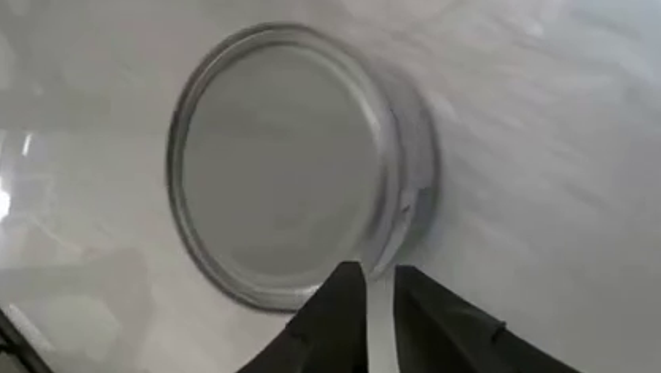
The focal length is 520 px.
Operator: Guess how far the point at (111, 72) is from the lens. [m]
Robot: 0.239
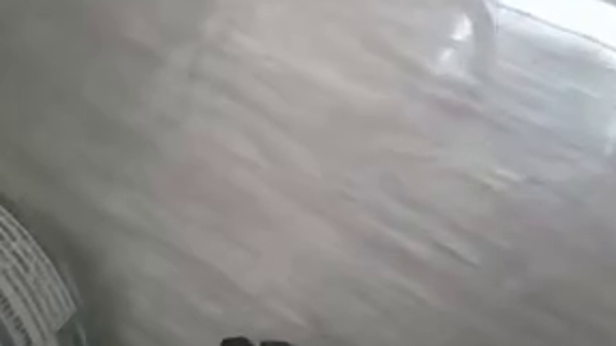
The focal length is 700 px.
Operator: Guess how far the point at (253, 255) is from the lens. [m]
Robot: 0.110
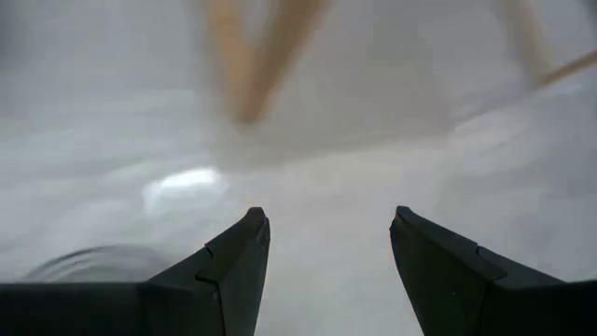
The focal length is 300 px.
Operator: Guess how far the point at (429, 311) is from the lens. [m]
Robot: 0.079
